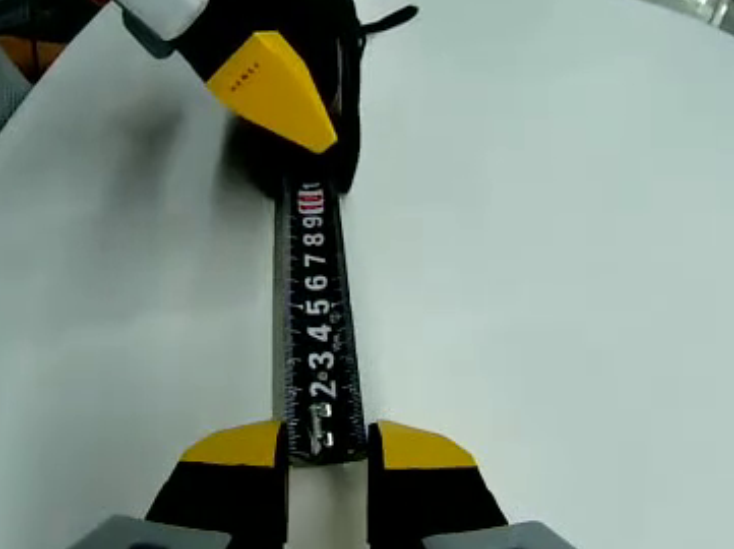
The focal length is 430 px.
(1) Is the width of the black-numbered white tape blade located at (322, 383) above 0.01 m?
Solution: Yes.
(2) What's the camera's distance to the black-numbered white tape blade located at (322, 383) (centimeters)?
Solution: 11.8
